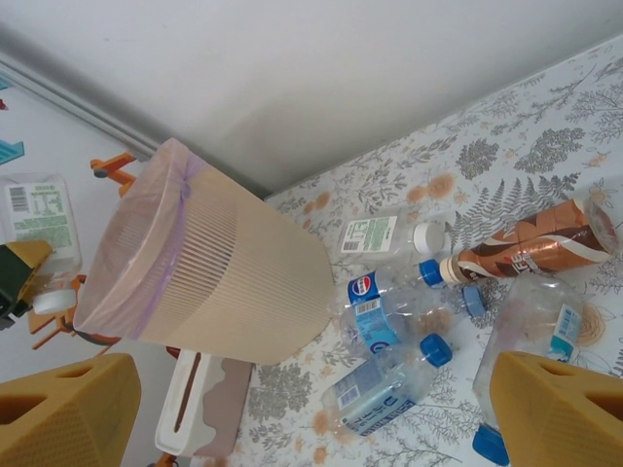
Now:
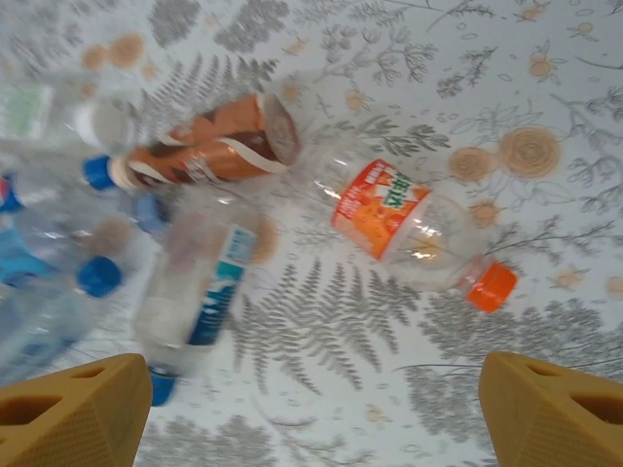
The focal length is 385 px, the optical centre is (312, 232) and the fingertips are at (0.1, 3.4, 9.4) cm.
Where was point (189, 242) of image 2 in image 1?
[519, 320]
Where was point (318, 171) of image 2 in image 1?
out of view
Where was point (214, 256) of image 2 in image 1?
[547, 331]
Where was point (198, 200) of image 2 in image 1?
[525, 286]
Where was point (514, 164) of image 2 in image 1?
out of view
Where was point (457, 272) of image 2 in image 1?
out of view
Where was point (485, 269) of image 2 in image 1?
out of view
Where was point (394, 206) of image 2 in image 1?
out of view
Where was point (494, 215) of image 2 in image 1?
out of view
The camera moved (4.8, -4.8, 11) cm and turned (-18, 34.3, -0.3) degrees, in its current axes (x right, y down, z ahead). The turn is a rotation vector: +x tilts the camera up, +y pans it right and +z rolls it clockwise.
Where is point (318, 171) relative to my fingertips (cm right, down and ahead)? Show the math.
Match in image 1: out of view, so can't triangulate
Depth by eye ≈ 26.4 cm
Right of the camera = (x - centre x) * depth / focal length = (318 - 312) * 26.4 / 385 = 0.4 cm
Down from the camera = (y - centre y) * depth / focal length = (171 - 232) * 26.4 / 385 = -4.2 cm
Offset = (right, down, depth) - fingertips = (0.4, -4.2, 26.4) - (0.1, 3.4, 9.4) = (0.3, -7.6, 17.0) cm
Between the fingers? no
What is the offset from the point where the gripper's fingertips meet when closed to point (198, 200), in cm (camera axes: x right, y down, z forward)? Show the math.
Match in image 1: (525, 286)
Lens distortion: small
With the camera's turn undone = (525, 286) rotated by (18, -34.3, 0.3) degrees = (275, 162)
Disparity in x = 275 - 198 = 77 px
Pixels from centre = 275 - 312 = -37 px
Depth = (focal length * move right - pixels from centre * move ahead) / disparity = (385 * 4.8 - (-37) * 11) / 77 = (1848 - (-407)) / 77 = 2255 / 77 = 29.3 cm
Right of the camera = (x - centre x) * depth / focal length = (198 - 312) * 29.3 / 385 = -8.7 cm
Down from the camera = (y - centre y) * depth / focal length = (200 - 232) * 29.3 / 385 = -2.4 cm
Offset = (right, down, depth) - fingertips = (-8.7, -2.4, 29.3) - (0.1, 3.4, 9.4) = (-8.8, -5.8, 19.9) cm
Between the fingers? no
